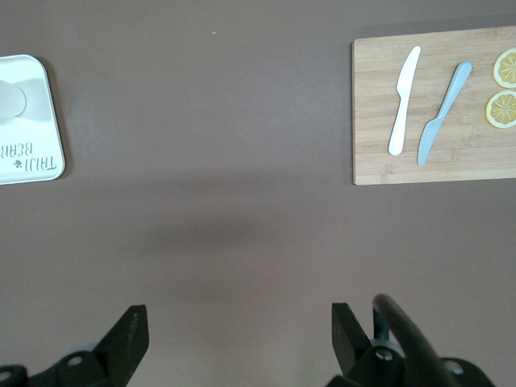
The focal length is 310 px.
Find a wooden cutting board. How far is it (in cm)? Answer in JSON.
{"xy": [472, 149], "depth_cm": 52.0}
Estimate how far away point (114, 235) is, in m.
0.60
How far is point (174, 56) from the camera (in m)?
0.53
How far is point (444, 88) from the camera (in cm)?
50.5
